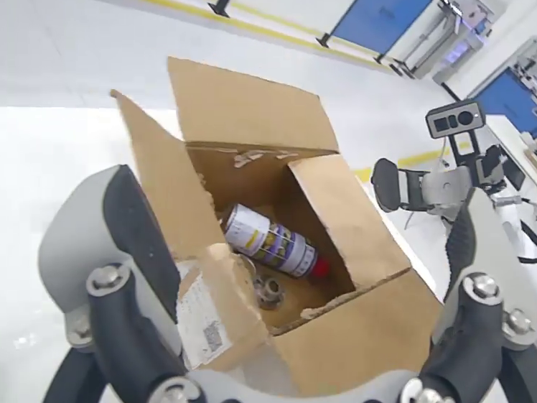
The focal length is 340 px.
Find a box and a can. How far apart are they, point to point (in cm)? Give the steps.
Box: pixel (260, 144), depth ≈ 49.4 cm
Can: pixel (267, 242), depth ≈ 51.7 cm
Difference across the image ≈ 14.5 cm
Depth difference = 51.7 - 49.4 = 2.3 cm
Distance = √(difference across the image² + depth difference²) = √(14.5² + 2.3²) = 14.7 cm
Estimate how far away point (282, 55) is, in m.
2.945
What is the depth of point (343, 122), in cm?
285.1
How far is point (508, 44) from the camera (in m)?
4.962
